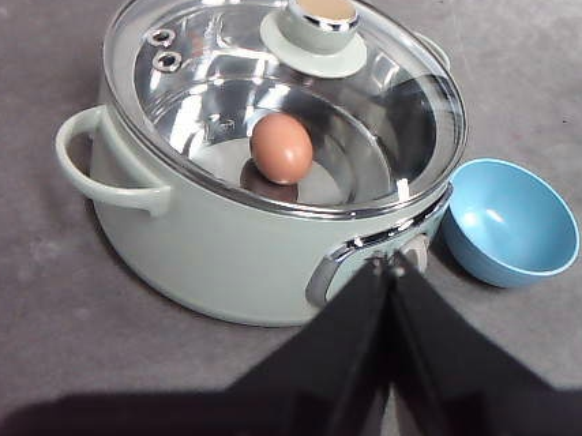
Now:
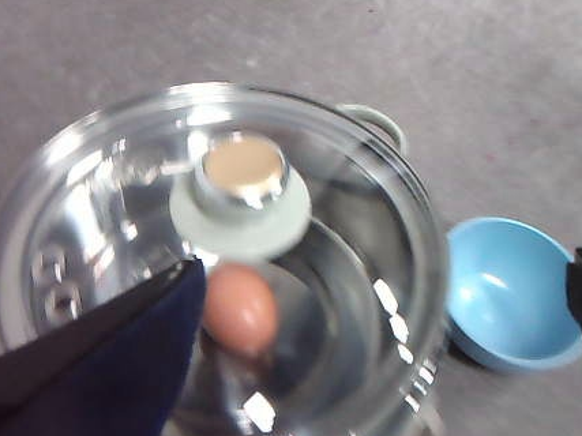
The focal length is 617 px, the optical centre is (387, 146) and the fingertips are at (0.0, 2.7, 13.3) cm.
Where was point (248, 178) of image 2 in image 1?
[326, 15]
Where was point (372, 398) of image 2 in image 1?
[378, 207]
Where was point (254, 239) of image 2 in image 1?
[317, 63]
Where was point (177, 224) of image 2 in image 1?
[265, 38]
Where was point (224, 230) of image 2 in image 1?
[296, 51]
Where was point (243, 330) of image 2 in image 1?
[282, 161]
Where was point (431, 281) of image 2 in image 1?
[448, 155]
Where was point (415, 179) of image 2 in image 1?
[451, 83]
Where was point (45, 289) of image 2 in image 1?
[155, 47]
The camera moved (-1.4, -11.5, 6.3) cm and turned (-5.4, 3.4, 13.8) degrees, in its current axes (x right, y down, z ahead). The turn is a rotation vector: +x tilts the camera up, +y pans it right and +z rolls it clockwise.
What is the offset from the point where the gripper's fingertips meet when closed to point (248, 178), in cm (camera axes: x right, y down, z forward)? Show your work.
In image 1: (326, 15)
Lens distortion: small
Corrected for the turn = (326, 15) rotated by (5.4, -3.4, -13.8) degrees = (249, -25)
Parallax in y = -25 − 178 = -203 px
Pixels from centre = -25 − 146 = -171 px
Depth = (focal length × move down − pixels from centre × move ahead) / parallax = (617 × (-11.5) − (-171) × 6.3) / (-203) = (-7095.5 − (-1077.3)) / (-203) = -6018.2 / (-203) = 29.6 cm
Right of the camera = (x − centre x) × depth / focal length = (248 − 387) × 29.6 / 617 = -6.7 cm
Down from the camera = (y − centre y) × depth / focal length = (178 − 146) × 29.6 / 617 = 1.5 cm
Offset = (right, down, depth) − fingertips = (-6.7, 1.5, 29.6) − (0.0, 2.7, 13.3) = (-6.7, -1.2, 16.3) cm
Would the fingertips close on that exact spot? no
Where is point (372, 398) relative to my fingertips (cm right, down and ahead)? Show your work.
In image 1: (378, 207)
Lens distortion: small
Corrected for the turn = (378, 207) rotated by (5.4, -3.4, -13.8) degrees = (350, 154)
Parallax in y = 154 − 398 = -244 px
Pixels from centre = 154 − 146 = 8 px
Depth = (focal length × move down − pixels from centre × move ahead) / parallax = (617 × (-11.5) − 8 × 6.3) / (-244) = (-7095.5 − 50.4) / (-244) = -7145.9 / (-244) = 29.3 cm
Right of the camera = (x − centre x) × depth / focal length = (372 − 387) × 29.3 / 617 = -0.7 cm
Down from the camera = (y − centre y) × depth / focal length = (398 − 146) × 29.3 / 617 = 12.0 cm
Offset = (right, down, depth) − fingertips = (-0.7, 12.0, 29.3) − (0.0, 2.7, 13.3) = (-0.7, 9.3, 16.0) cm
Would the fingertips close on that exact spot? no
